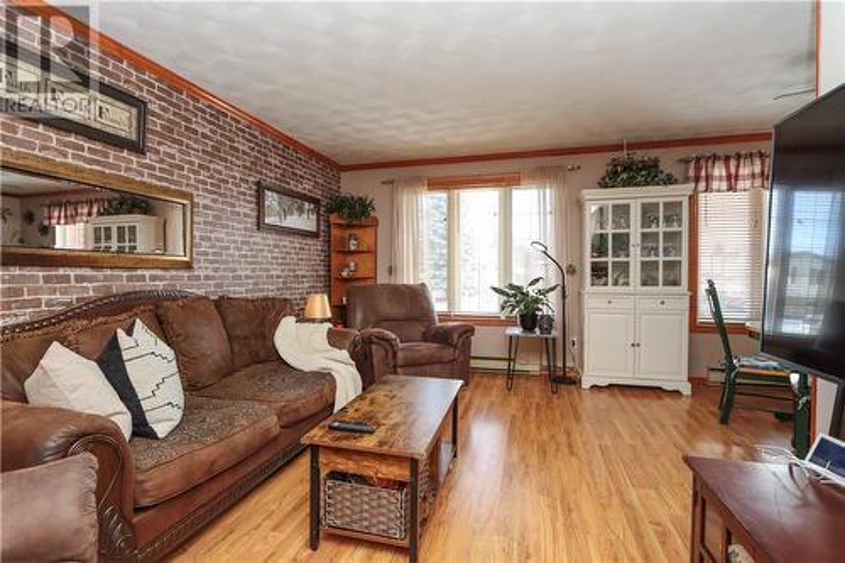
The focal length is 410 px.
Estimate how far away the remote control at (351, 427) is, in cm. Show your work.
Edge pixels: (327, 425), (376, 429)
Actual size across the line of sight: about 19.9 cm
Size in pixels = sqrt((376 - 327)^2 + (429 - 425)^2) = 49 px
Distance = focal length * actual size / size in pixels = 410 * 19.9 / 49 = 166.5 cm
